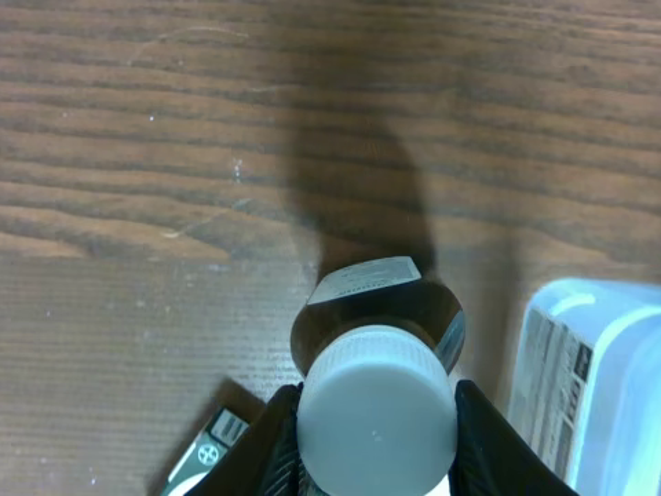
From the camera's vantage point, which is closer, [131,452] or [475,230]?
[475,230]

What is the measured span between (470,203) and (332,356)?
121 millimetres

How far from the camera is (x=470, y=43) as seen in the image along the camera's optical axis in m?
0.175

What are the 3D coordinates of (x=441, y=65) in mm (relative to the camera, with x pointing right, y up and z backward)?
(45, 74, -177)

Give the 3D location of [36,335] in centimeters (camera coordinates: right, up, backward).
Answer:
(-12.5, -3.8, -20.1)

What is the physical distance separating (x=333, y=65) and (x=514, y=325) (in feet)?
0.434

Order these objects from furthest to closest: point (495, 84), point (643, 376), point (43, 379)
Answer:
point (43, 379) > point (495, 84) > point (643, 376)

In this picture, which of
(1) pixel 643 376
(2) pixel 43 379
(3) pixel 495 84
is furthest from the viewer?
(2) pixel 43 379

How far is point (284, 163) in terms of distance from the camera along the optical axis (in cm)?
18.5

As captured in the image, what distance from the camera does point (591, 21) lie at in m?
0.171

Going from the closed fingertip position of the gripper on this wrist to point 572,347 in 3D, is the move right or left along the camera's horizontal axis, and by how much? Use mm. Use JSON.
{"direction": "right", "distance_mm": 69}

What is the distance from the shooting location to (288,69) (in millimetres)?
181

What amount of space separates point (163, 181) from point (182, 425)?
106 millimetres

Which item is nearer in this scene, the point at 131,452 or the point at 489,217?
the point at 489,217

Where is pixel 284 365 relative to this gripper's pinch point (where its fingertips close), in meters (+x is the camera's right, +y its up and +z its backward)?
(-0.026, -0.017, -0.100)

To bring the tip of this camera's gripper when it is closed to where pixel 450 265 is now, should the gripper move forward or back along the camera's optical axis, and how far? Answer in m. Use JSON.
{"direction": "forward", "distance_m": 0.091}

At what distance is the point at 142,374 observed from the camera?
20.0 centimetres

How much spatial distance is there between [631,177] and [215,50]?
0.178m

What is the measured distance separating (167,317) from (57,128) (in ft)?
0.291

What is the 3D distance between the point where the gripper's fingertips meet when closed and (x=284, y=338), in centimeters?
10.3

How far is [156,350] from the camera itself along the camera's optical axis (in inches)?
7.80

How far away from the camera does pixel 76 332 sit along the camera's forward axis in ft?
0.655

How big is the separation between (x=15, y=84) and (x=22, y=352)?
0.365 ft

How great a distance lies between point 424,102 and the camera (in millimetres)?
179

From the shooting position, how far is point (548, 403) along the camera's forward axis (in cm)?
14.5

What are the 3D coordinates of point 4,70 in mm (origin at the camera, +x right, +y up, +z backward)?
(-130, 71, -188)

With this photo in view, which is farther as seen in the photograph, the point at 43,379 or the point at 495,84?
the point at 43,379
